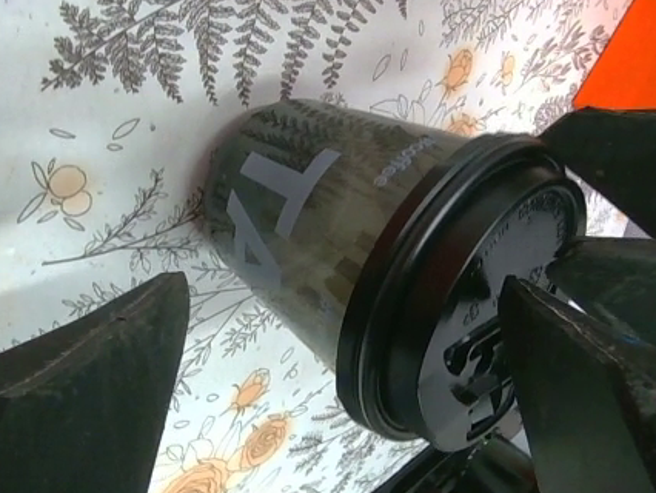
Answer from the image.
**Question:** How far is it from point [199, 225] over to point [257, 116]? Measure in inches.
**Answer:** 1.7 inches

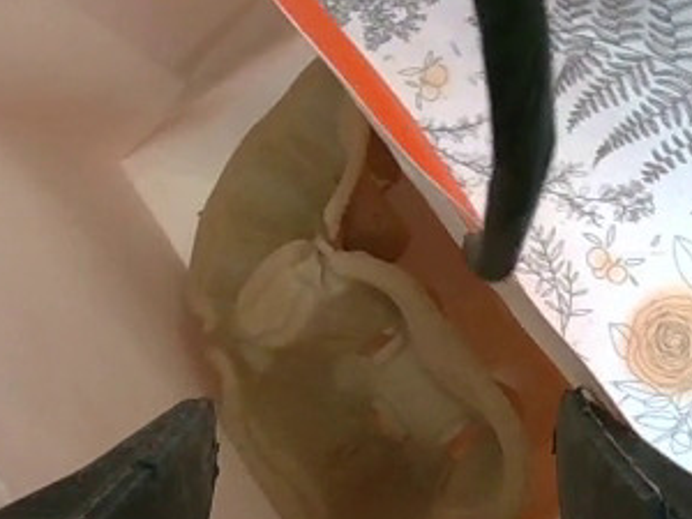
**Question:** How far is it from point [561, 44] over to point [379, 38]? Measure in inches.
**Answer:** 3.1 inches

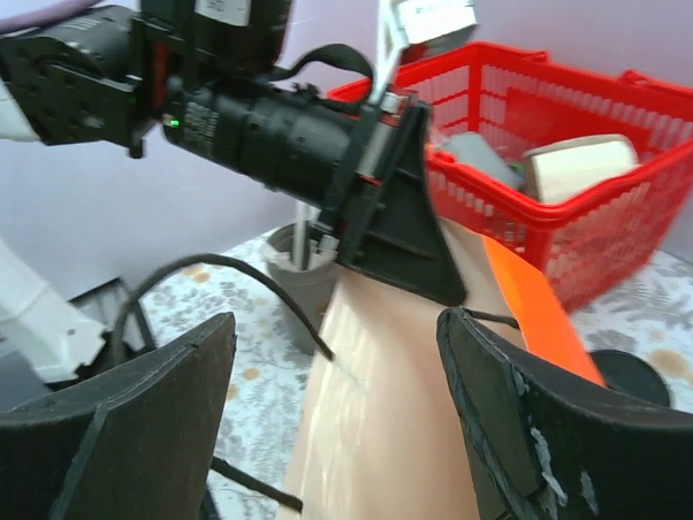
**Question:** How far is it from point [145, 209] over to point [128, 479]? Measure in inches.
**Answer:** 30.4 inches

